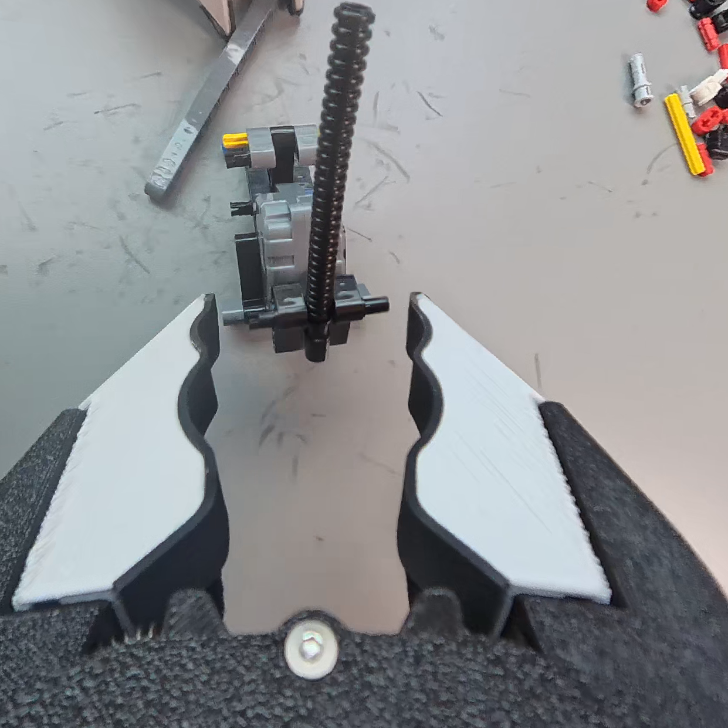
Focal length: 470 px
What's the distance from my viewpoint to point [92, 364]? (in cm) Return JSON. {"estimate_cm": 16.4}
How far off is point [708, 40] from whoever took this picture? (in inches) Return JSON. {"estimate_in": 9.6}
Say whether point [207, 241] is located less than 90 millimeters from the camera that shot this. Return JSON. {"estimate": false}
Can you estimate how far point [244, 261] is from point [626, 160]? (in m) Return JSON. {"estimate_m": 0.185}
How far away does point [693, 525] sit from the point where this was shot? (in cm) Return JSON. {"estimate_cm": 21.6}
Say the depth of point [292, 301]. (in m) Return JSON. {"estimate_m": 0.127}
